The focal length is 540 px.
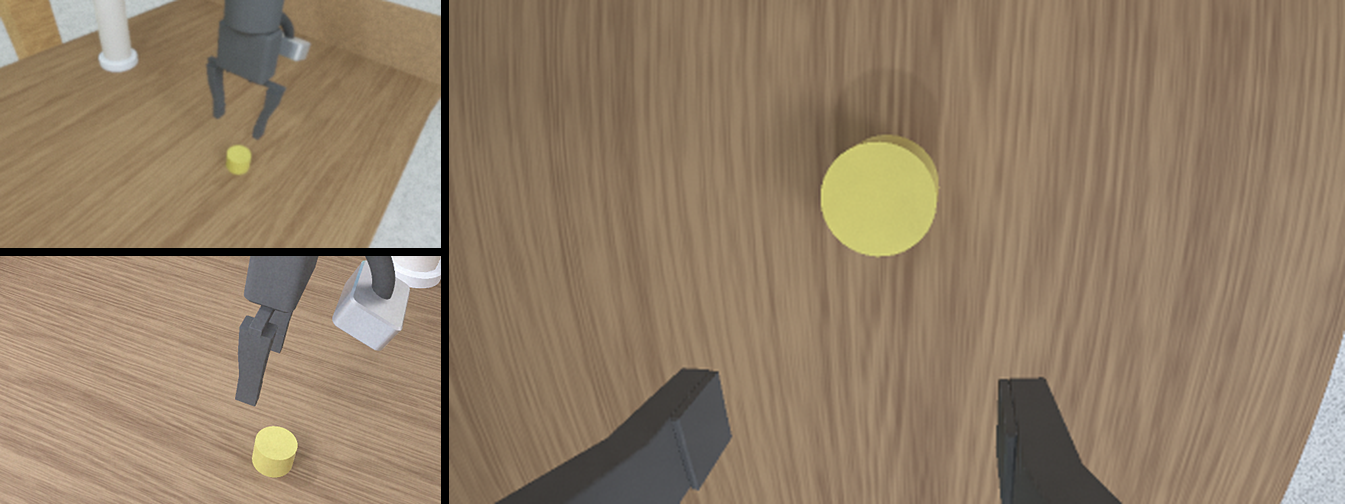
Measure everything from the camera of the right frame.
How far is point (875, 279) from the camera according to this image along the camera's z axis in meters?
0.229

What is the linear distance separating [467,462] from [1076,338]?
0.442 m

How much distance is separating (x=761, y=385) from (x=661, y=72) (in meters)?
0.151

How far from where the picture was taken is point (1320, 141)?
0.188 meters

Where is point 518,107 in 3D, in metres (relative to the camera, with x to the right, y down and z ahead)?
(-0.191, -0.073, 0.222)

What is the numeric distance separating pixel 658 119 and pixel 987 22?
0.471 ft

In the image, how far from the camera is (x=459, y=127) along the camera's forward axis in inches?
9.00

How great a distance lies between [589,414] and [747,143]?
18.9 cm

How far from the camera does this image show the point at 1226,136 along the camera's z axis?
19.5 centimetres

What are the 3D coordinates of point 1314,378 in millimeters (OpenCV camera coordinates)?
(220, 66, 222)

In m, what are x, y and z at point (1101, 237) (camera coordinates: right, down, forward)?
(0.084, -0.006, 0.214)

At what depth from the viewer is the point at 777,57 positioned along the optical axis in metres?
0.205

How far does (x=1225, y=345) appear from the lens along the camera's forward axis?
0.222 metres

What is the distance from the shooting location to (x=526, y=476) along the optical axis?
30.0 centimetres

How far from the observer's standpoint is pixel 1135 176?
0.671 feet

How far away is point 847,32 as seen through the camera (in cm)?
20.0
